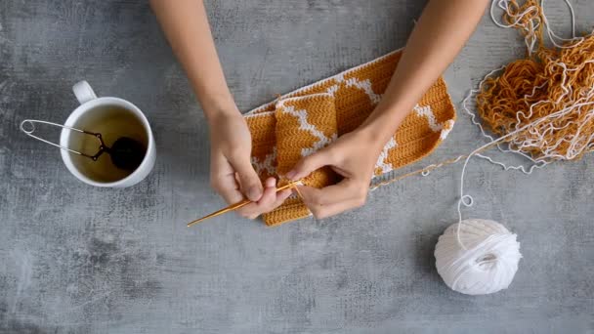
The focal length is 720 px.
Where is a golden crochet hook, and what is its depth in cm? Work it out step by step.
Position in the image: (240, 204)
Edges: (188, 225), (299, 182)
Size in the image = sqrt((299 - 188)^2 + (225 - 182)^2) = 119 px
Physical size ≈ 11.7 cm
Depth = focal length * physical size / size in the image = 720 * 11.7 / 119 = 70.8 cm
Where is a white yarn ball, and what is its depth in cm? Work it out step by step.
Position in the image: (478, 257)
Edges: (436, 258), (521, 256)
Size in the image = sqrt((521 - 436)^2 + (258 - 256)^2) = 85 px
Physical size ≈ 8.8 cm
Depth = focal length * physical size / size in the image = 720 * 8.8 / 85 = 74.5 cm
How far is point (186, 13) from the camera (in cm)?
72.9
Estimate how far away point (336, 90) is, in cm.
80.3
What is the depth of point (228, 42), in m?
0.81
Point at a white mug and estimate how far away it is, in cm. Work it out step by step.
Position in the image: (109, 129)
Edges: (79, 82), (127, 186)
Size in the image = sqrt((127 - 79)^2 + (186 - 82)^2) = 115 px
Physical size ≈ 11.5 cm
Depth = focal length * physical size / size in the image = 720 * 11.5 / 115 = 72.0 cm
